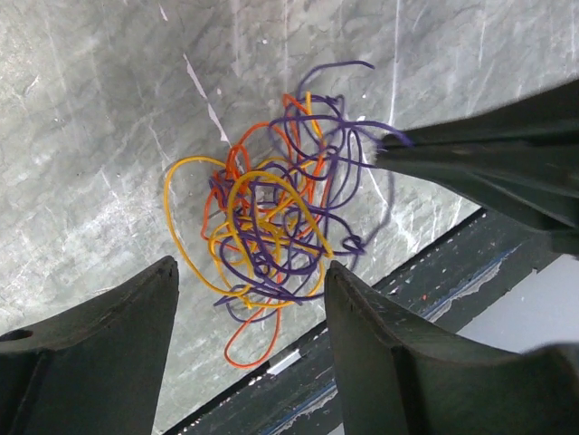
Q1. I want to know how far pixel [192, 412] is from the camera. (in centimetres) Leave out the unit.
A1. 28.7

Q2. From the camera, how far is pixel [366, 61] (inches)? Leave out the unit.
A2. 9.6

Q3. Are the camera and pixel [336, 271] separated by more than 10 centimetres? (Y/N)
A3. Y

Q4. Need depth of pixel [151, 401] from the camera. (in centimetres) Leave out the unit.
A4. 11.1

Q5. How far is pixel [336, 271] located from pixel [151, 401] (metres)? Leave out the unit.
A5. 0.069

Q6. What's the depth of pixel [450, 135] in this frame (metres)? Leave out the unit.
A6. 0.149

